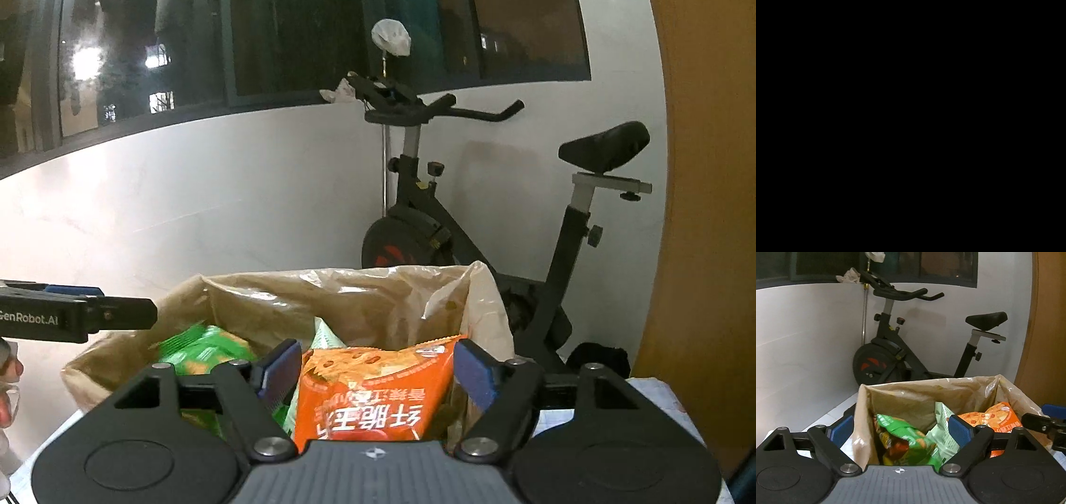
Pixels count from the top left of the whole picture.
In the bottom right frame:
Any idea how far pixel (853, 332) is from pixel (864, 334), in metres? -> The distance is about 0.133 m.
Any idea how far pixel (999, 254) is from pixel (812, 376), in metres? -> The distance is about 1.582 m.
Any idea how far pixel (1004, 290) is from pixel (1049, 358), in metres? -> The distance is about 0.716 m.
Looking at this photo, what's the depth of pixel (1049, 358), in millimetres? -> It's about 501 mm away.
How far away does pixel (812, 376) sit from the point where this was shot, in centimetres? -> It's about 108.1 cm away.
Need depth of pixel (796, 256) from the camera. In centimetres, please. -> Somewhere near 80.0 cm.
